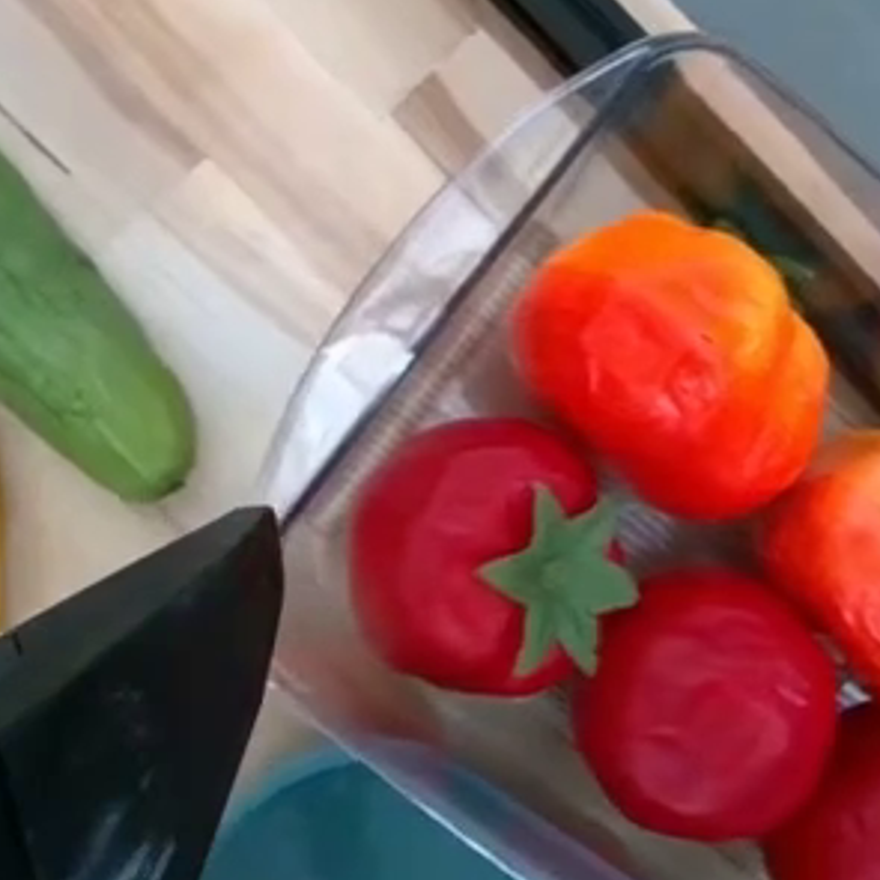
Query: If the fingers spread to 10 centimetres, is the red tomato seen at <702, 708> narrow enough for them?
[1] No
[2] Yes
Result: [2]
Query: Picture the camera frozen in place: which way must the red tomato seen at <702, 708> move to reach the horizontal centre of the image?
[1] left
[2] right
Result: [1]
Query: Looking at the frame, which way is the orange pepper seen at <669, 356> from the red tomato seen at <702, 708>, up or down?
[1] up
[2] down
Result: [1]
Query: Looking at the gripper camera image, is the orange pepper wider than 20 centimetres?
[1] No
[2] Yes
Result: [1]
